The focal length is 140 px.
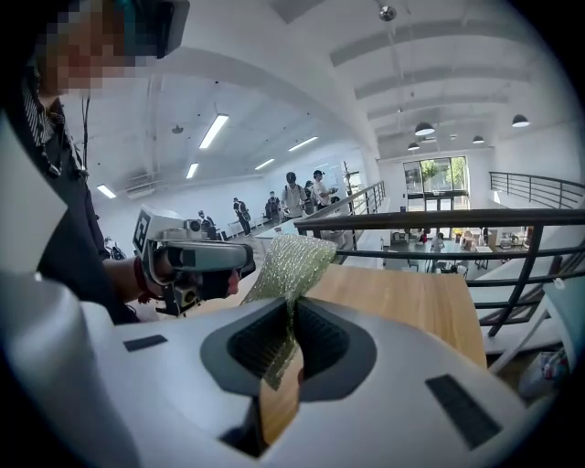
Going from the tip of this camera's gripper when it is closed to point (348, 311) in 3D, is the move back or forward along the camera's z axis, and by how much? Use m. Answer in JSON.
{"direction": "back", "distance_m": 0.030}

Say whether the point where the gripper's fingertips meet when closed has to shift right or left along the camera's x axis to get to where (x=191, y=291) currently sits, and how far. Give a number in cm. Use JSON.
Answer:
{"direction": "left", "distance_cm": 12.6}

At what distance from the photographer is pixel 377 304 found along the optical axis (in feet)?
1.446

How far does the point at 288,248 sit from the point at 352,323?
0.266ft

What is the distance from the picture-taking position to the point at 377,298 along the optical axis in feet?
1.540

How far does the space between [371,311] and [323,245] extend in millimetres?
490

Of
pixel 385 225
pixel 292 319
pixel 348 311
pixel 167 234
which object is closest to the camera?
pixel 348 311

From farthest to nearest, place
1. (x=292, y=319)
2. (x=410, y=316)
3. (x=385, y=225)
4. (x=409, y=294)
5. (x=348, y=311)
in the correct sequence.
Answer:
(x=385, y=225) > (x=409, y=294) > (x=410, y=316) > (x=292, y=319) > (x=348, y=311)

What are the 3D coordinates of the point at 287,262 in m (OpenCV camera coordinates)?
(-0.006, 0.027, 0.120)

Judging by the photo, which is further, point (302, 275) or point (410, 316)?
point (410, 316)

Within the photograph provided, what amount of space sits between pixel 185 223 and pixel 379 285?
2.282ft

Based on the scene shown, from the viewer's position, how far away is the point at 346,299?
522 millimetres

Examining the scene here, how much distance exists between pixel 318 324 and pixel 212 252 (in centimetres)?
11.8

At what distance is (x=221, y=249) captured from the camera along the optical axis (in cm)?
13.0

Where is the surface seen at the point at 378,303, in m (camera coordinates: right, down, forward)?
(0.326, 0.274, 0.443)

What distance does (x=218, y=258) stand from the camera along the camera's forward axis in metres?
0.129

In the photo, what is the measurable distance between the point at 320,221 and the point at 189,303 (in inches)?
32.40

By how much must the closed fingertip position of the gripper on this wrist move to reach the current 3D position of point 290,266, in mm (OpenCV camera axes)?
(4, -24, 11)

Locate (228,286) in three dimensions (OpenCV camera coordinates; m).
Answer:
(-0.081, 0.067, 0.154)

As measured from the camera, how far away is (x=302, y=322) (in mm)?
95

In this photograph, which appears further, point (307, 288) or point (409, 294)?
point (409, 294)

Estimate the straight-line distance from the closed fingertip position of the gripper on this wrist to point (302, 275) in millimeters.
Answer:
23

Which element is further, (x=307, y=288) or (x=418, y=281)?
(x=418, y=281)

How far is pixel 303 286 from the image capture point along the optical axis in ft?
0.349

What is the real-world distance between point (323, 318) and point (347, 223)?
74.8 cm

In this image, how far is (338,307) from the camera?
0.273 feet

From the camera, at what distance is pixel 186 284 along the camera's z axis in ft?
0.476
